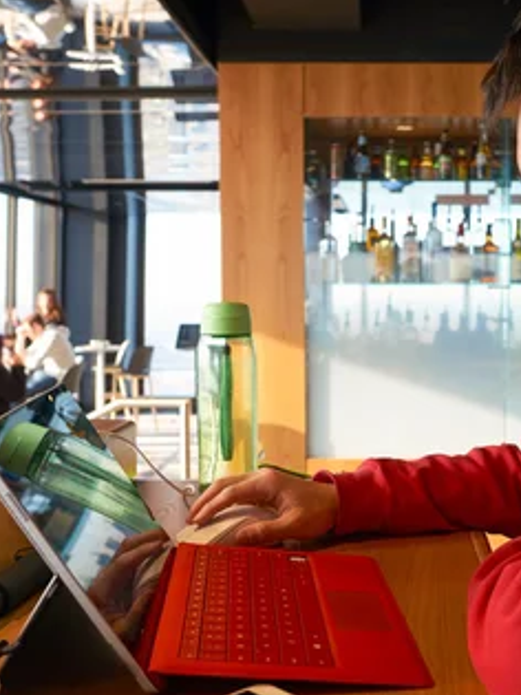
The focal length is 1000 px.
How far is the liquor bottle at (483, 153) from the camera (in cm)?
474.2
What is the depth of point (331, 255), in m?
4.633
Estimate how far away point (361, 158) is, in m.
4.746
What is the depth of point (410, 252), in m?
4.703
